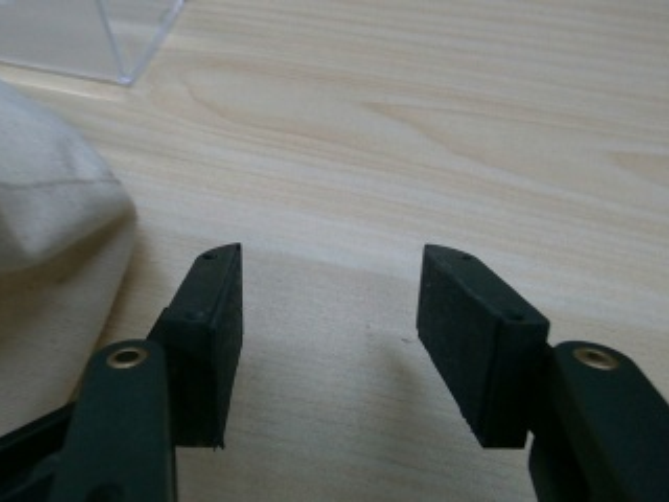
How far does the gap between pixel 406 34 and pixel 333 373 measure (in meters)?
0.148

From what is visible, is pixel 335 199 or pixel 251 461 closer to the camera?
pixel 251 461

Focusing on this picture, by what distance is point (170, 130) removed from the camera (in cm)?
15.2

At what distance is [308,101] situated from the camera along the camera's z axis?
0.166 meters

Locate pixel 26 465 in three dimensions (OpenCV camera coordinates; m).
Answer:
(-0.041, 0.029, 0.057)

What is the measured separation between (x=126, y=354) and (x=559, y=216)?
5.24 inches

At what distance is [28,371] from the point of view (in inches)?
3.41

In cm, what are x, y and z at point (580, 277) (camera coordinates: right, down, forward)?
(7.0, 0.8, 13.7)

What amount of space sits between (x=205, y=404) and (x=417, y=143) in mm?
118

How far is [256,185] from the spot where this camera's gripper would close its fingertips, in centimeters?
4.7

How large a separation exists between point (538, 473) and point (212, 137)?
13.1 cm

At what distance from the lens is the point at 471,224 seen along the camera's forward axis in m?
0.143

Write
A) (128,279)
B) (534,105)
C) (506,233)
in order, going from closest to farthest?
(128,279)
(506,233)
(534,105)

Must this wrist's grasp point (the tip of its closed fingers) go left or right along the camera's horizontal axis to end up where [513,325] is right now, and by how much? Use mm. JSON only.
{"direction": "right", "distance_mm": 28}

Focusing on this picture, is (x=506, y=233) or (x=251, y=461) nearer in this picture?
(x=251, y=461)

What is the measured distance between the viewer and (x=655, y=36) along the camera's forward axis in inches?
8.12

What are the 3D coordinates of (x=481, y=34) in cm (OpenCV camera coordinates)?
(6.2, -9.1, 19.7)

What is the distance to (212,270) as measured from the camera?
3.38 inches

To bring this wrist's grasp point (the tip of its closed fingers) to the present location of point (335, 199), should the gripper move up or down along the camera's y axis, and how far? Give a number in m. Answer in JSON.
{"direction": "up", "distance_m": 0.022}

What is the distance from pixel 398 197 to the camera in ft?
0.479

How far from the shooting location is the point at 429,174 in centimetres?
15.2

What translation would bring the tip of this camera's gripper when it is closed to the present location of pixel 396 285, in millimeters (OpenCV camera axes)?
(19, 3, 17)

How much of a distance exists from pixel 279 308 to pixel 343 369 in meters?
0.023

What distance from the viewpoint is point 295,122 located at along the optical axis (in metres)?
0.160

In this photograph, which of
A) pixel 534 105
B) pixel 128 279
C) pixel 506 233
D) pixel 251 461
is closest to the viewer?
pixel 251 461

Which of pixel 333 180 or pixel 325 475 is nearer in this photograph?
pixel 325 475
